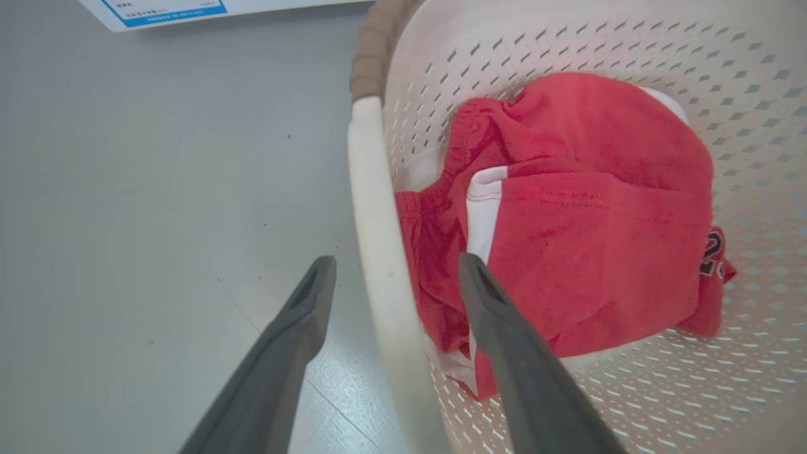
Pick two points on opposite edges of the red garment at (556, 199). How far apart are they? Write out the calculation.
Real size ≈ 16.3 cm
Endpoints: (538, 80), (581, 354)
Size in the image = √((581 - 538)² + (354 - 80)²) = 277 px
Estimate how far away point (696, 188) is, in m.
0.186
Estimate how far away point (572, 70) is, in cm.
18.8
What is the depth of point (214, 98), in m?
0.220
